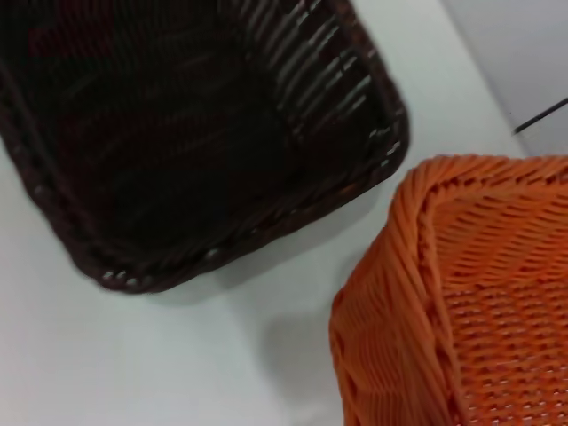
Which is more close to camera, the surface at (x=208, y=328) or the surface at (x=267, y=116)?
=> The surface at (x=208, y=328).
Give me the range from the camera to the brown basket at (x=178, y=133).
=> Around 36.3 cm.
Depth check: which is nearer the camera, the surface at (x=30, y=225) or the surface at (x=524, y=38)?
=> The surface at (x=30, y=225).
distance from camera to the surface at (x=161, y=135)?
=> Around 35.9 cm.
camera to the surface at (x=242, y=270) distance pls
=> Around 35.2 cm.
How far off is the surface at (x=30, y=225) from the brown basket at (x=178, y=133)?
=> Around 10.9 cm.
Distance, the surface at (x=267, y=116) to the surface at (x=161, y=135)?
=> Around 7.9 cm.
Between the surface at (x=242, y=270) and the surface at (x=208, y=328), what's the distance?
=> Around 4.4 cm.
